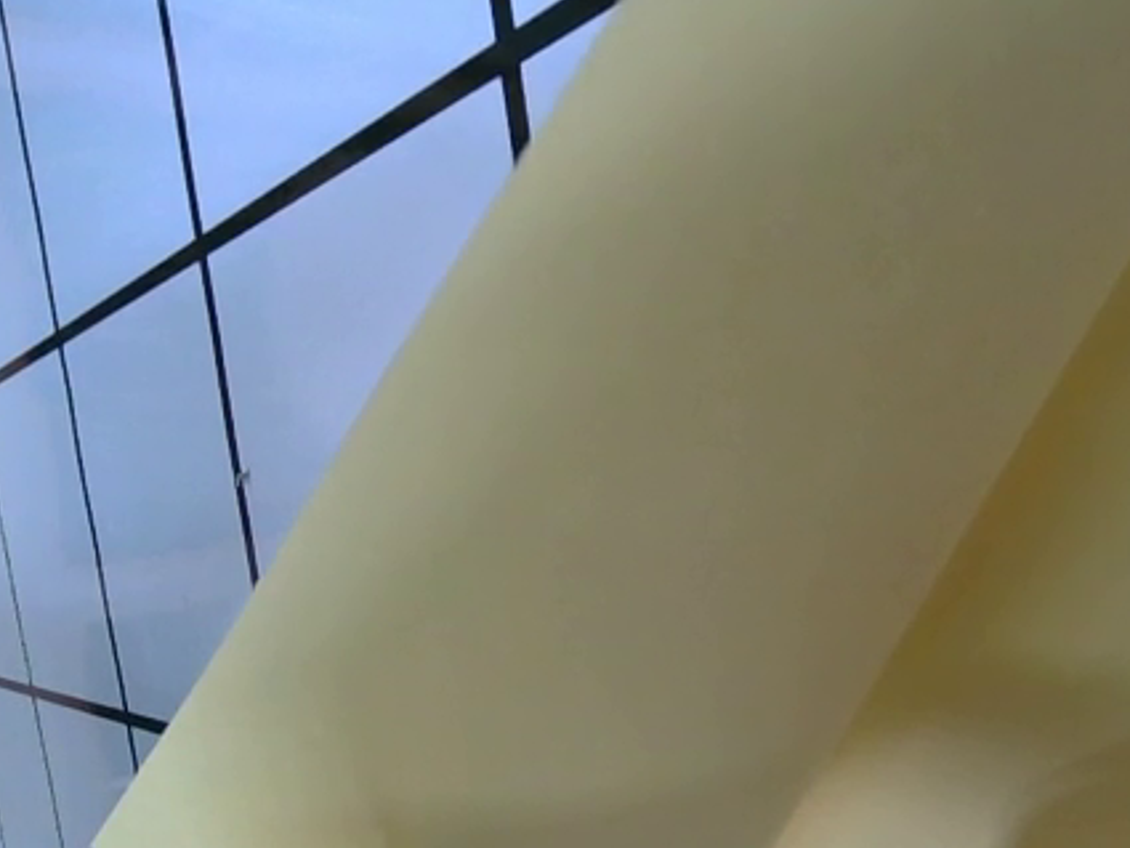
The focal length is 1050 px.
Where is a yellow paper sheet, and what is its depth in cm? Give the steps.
Location: (618, 548)
Edges: (427, 315), (910, 615)
Apparent size = √((910 − 427)² + (615 − 315)²) = 569 px
Physical size ≈ 4.9 cm
Distance from the camera = focal length × physical size ÷ apparent size = 1050 × 4.9 ÷ 569 = 9.0 cm
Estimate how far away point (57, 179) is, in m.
0.25
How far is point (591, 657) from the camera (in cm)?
9.1
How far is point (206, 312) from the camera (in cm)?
19.9
